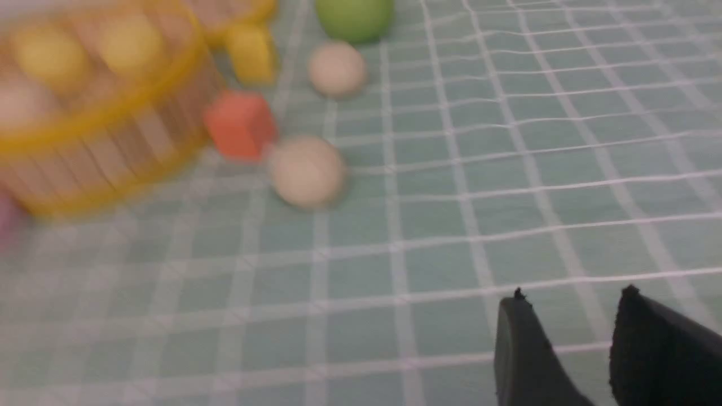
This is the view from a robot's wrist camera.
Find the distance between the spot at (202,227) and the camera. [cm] Roughly 36.3 cm.
